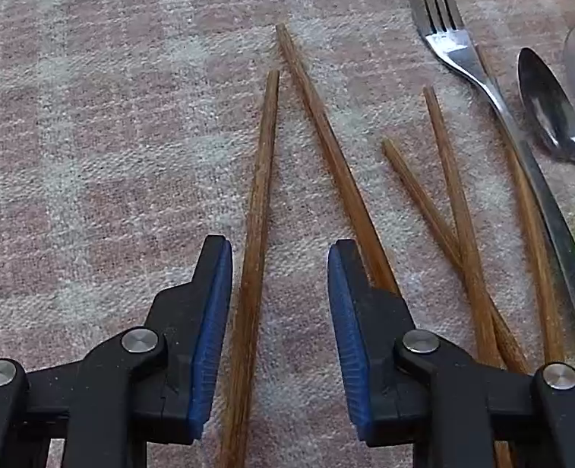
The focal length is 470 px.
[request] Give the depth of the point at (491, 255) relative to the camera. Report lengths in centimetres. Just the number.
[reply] 16.1
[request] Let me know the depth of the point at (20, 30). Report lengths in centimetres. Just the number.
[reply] 14.1
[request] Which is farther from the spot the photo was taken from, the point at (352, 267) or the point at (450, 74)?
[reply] point at (450, 74)
